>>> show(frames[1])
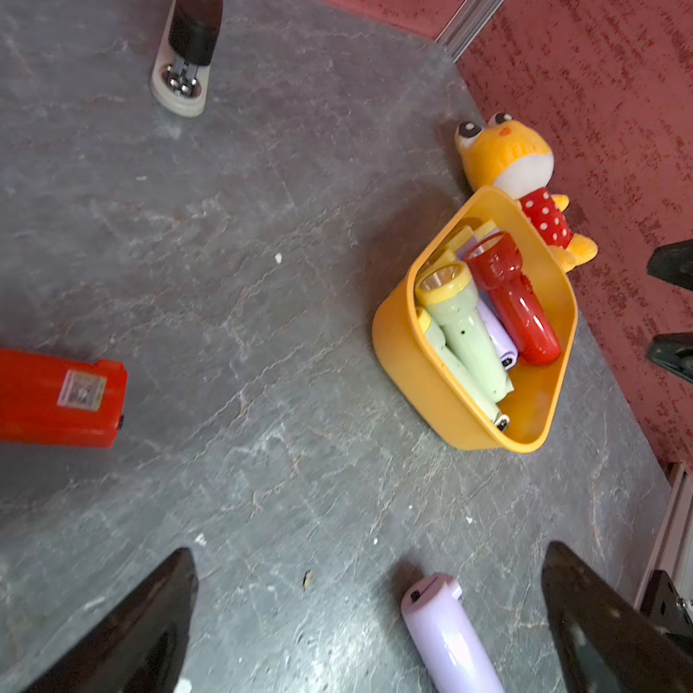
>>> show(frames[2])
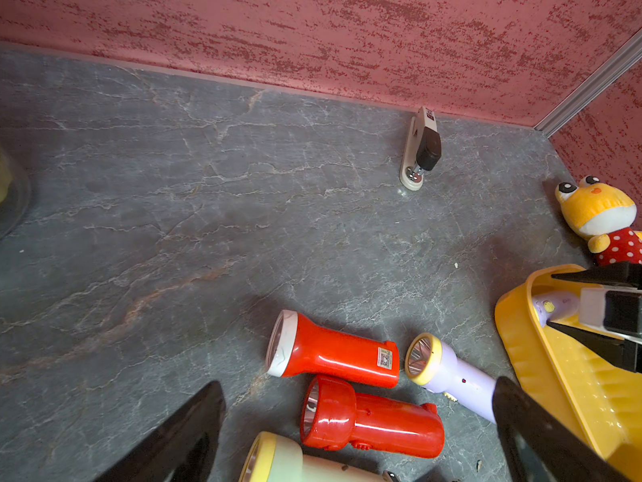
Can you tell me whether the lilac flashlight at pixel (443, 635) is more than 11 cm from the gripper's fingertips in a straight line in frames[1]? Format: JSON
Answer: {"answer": true}
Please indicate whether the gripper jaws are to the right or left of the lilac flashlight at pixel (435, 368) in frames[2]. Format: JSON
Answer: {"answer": "left"}
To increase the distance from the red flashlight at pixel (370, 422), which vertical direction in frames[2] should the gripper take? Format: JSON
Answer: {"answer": "up"}
